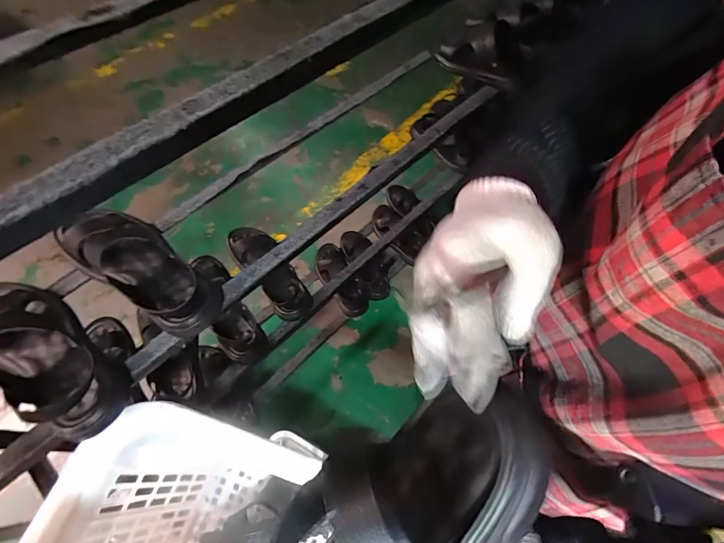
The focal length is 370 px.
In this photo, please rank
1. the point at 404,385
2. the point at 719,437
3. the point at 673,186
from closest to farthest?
the point at 673,186 < the point at 719,437 < the point at 404,385

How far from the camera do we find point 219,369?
110.2 centimetres

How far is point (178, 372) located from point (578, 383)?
0.783 m

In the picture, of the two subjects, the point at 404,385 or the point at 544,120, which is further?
the point at 404,385

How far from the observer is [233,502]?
0.818 meters

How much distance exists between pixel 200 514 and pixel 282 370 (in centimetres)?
42.0

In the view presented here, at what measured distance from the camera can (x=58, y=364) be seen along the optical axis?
1.671 feet

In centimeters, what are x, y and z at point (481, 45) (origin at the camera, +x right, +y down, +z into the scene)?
(26.5, -50.0, 81.9)

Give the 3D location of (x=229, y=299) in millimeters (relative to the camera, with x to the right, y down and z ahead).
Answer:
(-209, 43, 582)

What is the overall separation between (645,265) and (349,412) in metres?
1.147

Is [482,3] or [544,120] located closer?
[482,3]

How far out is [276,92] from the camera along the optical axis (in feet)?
1.221

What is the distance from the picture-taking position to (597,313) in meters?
0.233

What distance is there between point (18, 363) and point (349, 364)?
3.016 ft

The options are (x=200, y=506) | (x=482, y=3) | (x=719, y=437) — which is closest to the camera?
(x=719, y=437)

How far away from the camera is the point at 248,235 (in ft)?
3.122

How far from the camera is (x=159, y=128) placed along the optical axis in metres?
0.319

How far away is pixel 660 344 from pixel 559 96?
1074mm

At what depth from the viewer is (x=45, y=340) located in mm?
526

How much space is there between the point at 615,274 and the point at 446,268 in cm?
9.2

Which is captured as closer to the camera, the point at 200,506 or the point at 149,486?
the point at 149,486

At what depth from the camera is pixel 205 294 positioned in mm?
558

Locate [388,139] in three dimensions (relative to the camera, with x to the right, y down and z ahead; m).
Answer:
(0.137, -0.693, 1.948)
